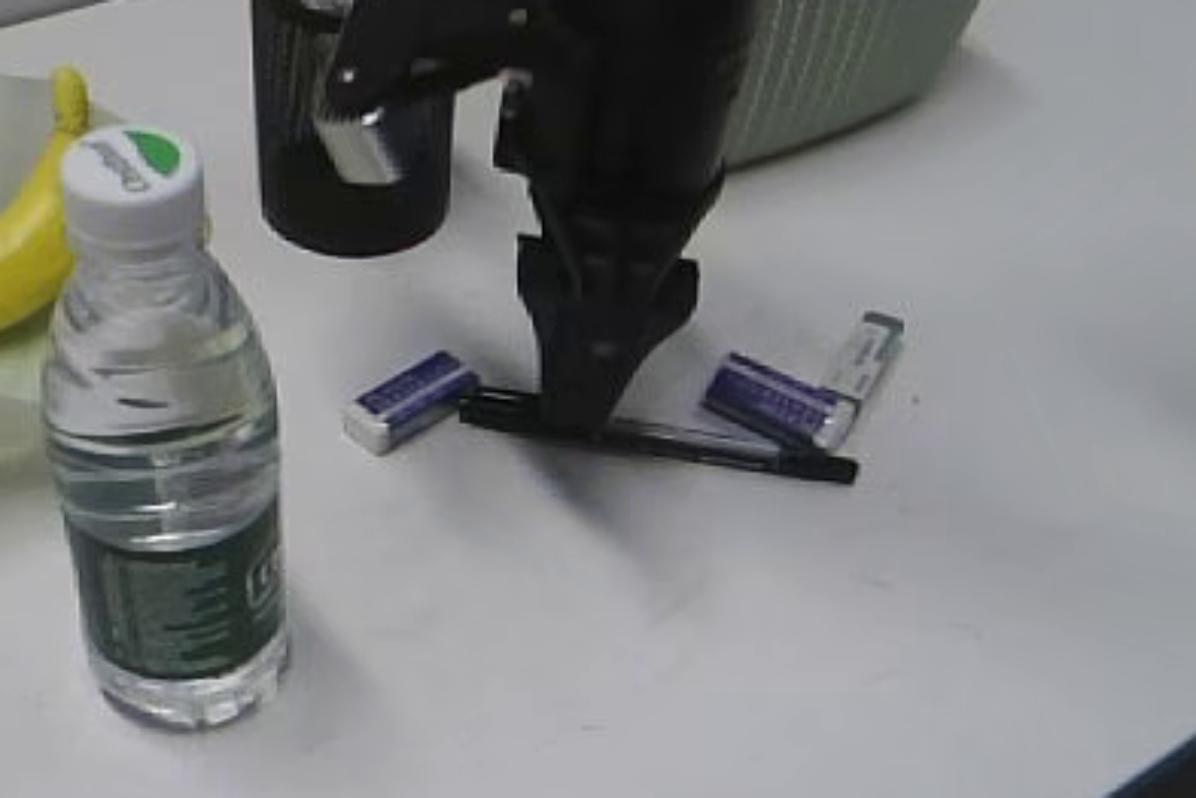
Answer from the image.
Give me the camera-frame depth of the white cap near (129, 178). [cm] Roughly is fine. 32cm.
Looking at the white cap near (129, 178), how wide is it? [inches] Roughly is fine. 1in.
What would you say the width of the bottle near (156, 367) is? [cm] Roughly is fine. 6cm.
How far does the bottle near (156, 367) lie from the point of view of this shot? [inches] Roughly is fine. 14in.
